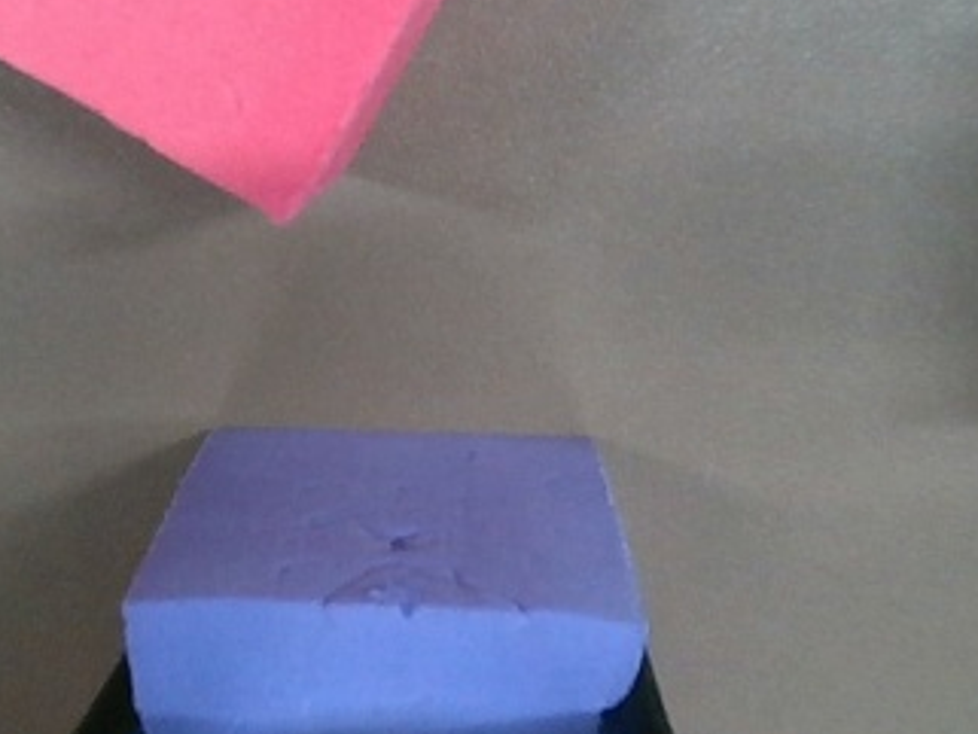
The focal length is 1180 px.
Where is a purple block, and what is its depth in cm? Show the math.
Pixel: (385, 631)
Edge pixels: (141, 703), (616, 703)
Apparent span = 616 - 141 = 475 px
Actual span ≈ 5.3 cm
Depth = focal length * actual span / apparent span = 1180 * 5.3 / 475 = 13.2 cm
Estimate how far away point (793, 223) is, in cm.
18.1
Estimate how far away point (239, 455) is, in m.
0.171
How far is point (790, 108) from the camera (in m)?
0.178
